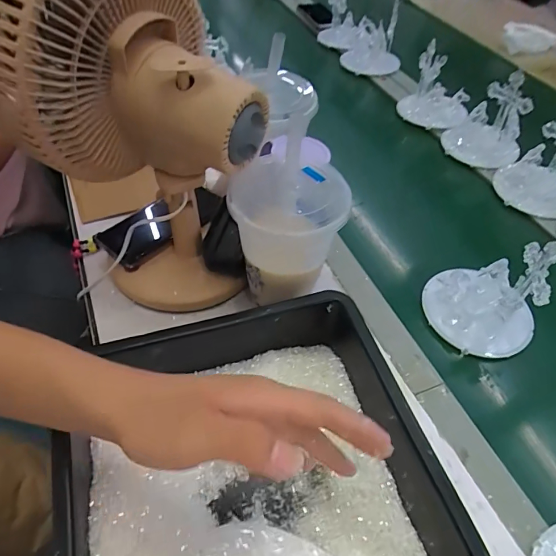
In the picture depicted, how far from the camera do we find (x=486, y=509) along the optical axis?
1.285ft

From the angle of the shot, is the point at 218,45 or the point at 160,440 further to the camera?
the point at 218,45

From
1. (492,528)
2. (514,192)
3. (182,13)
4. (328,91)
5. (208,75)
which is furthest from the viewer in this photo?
(328,91)

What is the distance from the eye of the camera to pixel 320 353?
45.8 cm

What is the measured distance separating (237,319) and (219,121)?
0.562ft

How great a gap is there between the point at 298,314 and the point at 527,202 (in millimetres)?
464

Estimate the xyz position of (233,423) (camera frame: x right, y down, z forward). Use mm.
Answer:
(-22, 73, 217)

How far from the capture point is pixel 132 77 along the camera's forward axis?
35.5cm

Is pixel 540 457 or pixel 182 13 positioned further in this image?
pixel 540 457

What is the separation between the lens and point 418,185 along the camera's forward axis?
2.902 ft

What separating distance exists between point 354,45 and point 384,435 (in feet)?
3.12

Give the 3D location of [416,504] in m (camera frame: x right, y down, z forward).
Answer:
(0.117, 0.191, 0.365)

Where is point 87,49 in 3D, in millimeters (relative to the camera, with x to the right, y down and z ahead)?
(-146, -176, 332)

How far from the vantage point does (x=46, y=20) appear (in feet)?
0.99

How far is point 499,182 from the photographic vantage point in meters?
0.69

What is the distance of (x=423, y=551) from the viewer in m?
0.35

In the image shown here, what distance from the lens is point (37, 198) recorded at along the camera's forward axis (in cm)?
76.0

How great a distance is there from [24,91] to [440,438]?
18.56 inches

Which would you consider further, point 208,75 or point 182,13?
point 182,13

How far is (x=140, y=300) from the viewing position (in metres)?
0.50

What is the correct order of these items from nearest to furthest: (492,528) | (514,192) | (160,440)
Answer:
(160,440) < (492,528) < (514,192)

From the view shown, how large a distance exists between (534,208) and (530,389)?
37.4 cm

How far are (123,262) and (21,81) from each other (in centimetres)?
23.1
